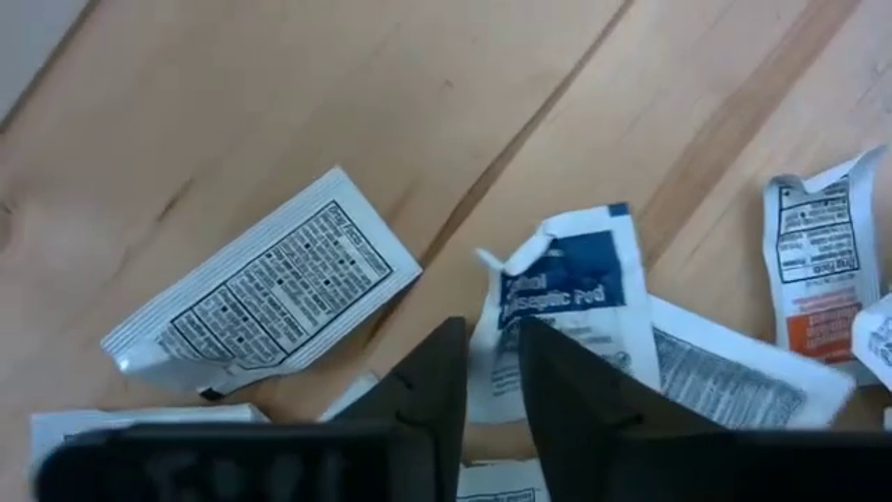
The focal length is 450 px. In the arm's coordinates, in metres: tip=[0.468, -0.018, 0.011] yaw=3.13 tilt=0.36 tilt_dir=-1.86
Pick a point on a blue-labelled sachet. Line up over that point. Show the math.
Blue-labelled sachet: at (565, 320)
Where the gripper would land: (491, 333)
Error right in the picture ≈ 0.017 m
Error up in the picture ≈ 0.003 m
Picture right, in the arm's axes = (cos(yaw), sin(yaw)) = (cos(3.13), sin(3.13)) = (-1.000, 0.012)
Picture up, in the arm's axes = (-sin(yaw), cos(yaw)) = (-0.012, -1.000)
Move = error right * picture right + error up * picture up = 0.017 * (-1.000, 0.012) + 0.003 * (-0.012, -1.000) = (-0.017, -0.003) m
Target = tip + move = (0.468, -0.018) + (-0.017, -0.003) = (0.451, -0.021) m
Length of the move = sqrt((-0.017)^2 + (-0.003)^2) = 0.017 m
Lined up before the move (within 0.02 m)? 0.017 < 0.02, so yes
